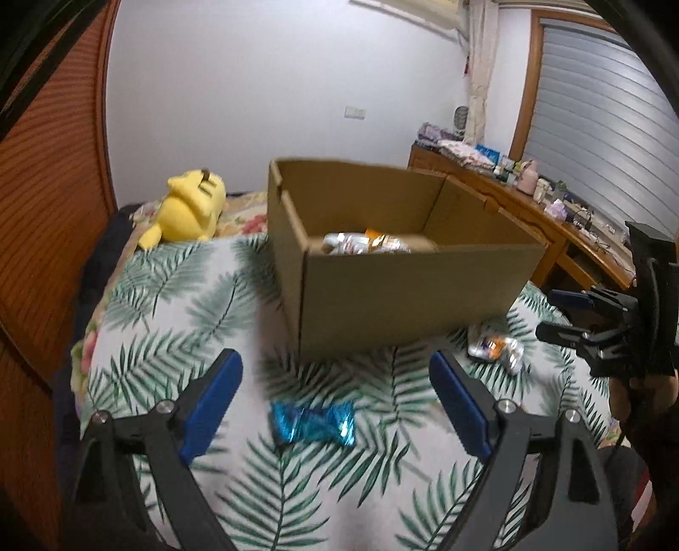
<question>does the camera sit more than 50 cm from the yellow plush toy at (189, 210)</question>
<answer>yes</answer>
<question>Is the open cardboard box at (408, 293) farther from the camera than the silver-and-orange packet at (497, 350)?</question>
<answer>no</answer>
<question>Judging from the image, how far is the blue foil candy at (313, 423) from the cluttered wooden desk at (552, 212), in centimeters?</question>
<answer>159.9 cm</answer>
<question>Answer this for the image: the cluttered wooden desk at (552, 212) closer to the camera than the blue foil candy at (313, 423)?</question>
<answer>no</answer>
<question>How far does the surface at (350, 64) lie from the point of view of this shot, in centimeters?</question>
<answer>145.8 cm</answer>
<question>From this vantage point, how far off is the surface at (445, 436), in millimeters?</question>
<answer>185 mm</answer>
